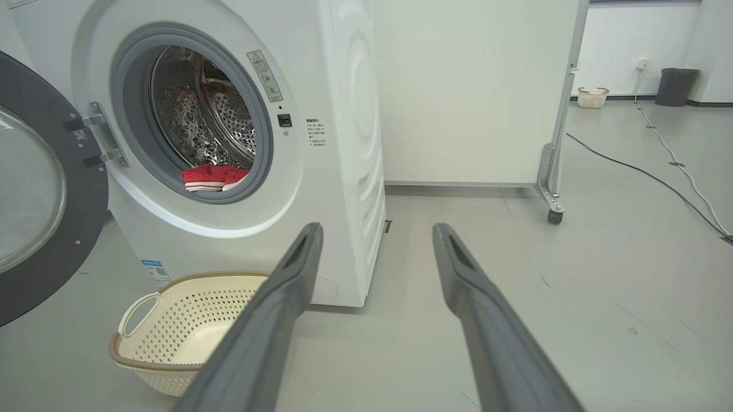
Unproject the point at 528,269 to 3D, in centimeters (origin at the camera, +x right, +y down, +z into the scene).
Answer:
(45.4, 12.2, 79.3)

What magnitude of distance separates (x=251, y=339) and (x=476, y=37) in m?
1.047

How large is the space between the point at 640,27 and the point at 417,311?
3202 mm

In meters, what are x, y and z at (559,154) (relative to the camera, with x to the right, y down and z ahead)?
(0.686, -0.257, 1.002)

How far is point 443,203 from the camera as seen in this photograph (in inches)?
45.98

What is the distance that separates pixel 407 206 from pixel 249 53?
82.7cm

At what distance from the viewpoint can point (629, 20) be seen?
7.225 ft

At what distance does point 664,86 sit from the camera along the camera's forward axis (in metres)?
2.232

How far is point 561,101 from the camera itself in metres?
0.908

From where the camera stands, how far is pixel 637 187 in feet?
3.793

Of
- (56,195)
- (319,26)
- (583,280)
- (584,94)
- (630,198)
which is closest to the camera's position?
(319,26)

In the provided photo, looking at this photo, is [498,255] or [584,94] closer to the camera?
[498,255]

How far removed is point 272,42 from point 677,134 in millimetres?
2439

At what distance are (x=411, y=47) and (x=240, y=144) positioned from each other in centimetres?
60.1

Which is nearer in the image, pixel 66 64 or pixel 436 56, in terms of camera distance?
pixel 66 64

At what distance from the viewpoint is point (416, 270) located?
82.7cm

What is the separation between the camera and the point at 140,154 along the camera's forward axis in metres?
0.571

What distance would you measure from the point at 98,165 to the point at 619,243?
1356mm

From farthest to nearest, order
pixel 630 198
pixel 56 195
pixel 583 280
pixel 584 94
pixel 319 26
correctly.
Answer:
pixel 584 94
pixel 630 198
pixel 583 280
pixel 56 195
pixel 319 26

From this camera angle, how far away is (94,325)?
2.421ft

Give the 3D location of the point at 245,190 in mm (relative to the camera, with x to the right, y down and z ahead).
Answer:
(-239, -71, 566)

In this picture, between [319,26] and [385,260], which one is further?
[385,260]

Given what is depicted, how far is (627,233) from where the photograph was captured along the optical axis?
0.896 meters
